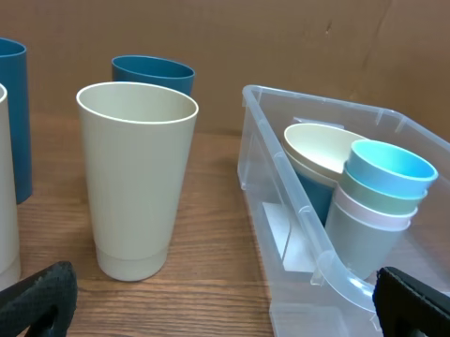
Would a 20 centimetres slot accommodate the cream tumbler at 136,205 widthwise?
yes
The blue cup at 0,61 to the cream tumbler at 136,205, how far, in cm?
18.1
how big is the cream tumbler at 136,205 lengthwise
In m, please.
0.176
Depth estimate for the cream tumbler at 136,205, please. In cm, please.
23.4
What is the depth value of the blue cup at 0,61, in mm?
264
